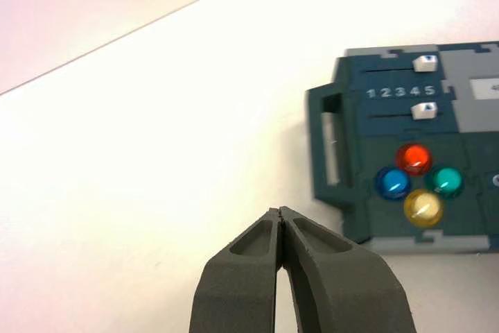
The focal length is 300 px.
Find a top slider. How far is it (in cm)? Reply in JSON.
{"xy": [425, 64], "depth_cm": 30.7}
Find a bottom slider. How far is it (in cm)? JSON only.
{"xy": [424, 112], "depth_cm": 28.8}
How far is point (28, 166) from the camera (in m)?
0.416
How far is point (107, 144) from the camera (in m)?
0.418
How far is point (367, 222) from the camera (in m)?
0.270
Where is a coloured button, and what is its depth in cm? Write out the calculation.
Position in the image: (413, 159)
Edge pixels: (414, 143), (414, 175)
Apparent size = 175 - 143 = 32 px
Real size ≈ 3.0 cm
Distance from the camera = focal length × real size / apparent size = 300 × 3.0 / 32 = 28.1 cm
